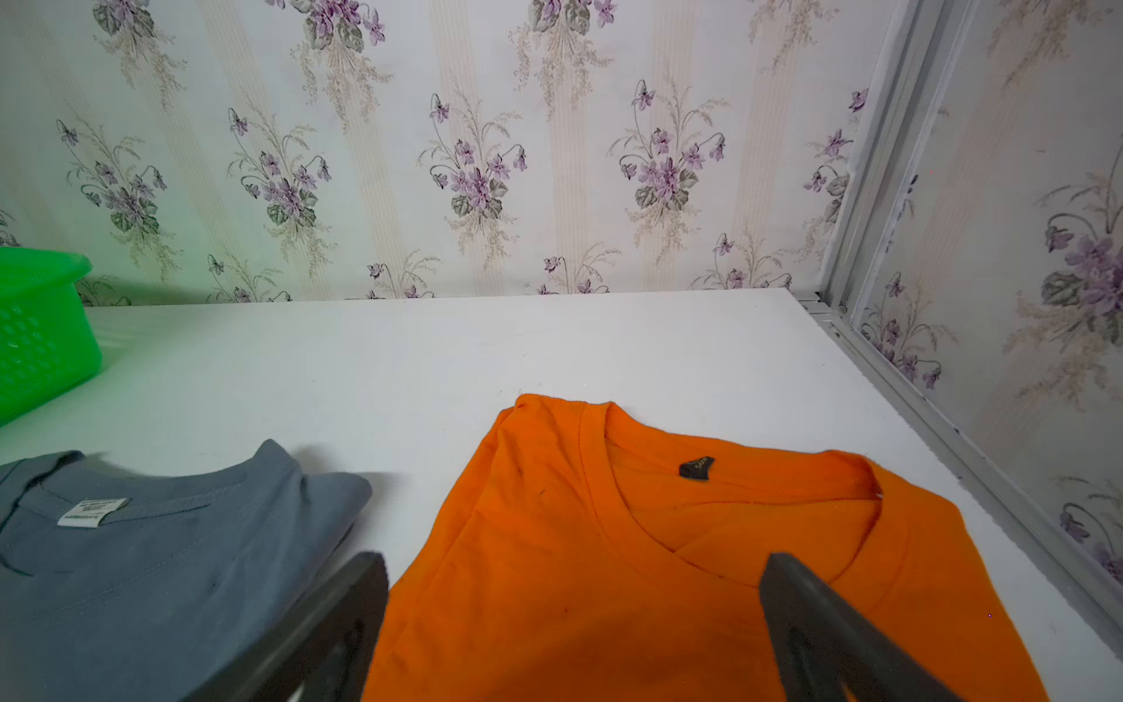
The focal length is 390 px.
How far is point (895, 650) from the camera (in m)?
0.064
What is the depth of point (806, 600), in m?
0.079
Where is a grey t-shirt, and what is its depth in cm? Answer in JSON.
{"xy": [134, 603], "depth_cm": 20.4}
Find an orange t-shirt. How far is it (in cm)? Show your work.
Pixel: (579, 583)
Edge pixels: (422, 548), (973, 547)
Apparent size = sqrt((973 - 422)^2 + (548 - 547)^2) = 551 px
Physical size: about 28.2 cm
Depth = focal length * physical size / apparent size = 390 * 28.2 / 551 = 20.0 cm
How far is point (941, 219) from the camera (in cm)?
37.0
